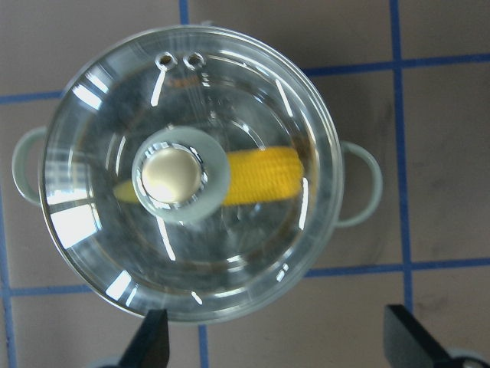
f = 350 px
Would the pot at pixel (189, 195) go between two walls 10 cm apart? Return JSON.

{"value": false}

